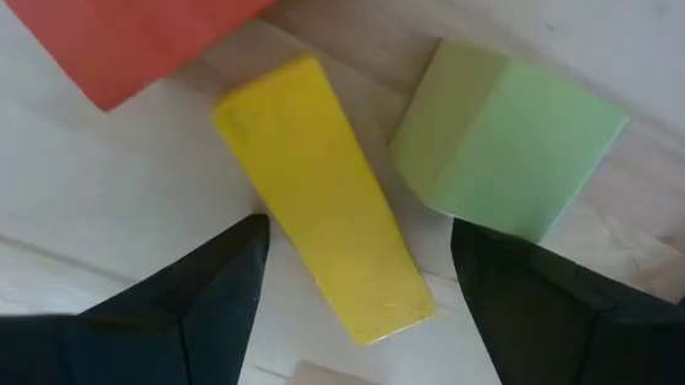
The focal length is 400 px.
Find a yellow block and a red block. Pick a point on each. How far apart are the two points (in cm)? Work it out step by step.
Yellow block: pixel (281, 119), depth ≈ 7.8 cm
Red block: pixel (125, 1), depth ≈ 5.5 cm
Offset in the image plane ≈ 2.3 cm
Depth offset = 7.8 - 5.5 = 2.3 cm
Straight-line distance = √(offset in the image plane² + depth offset²) = √(2.3² + 2.3²) = 3.3 cm
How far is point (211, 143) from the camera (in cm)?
8.7
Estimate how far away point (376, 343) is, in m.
0.115
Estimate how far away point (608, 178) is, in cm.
9.9
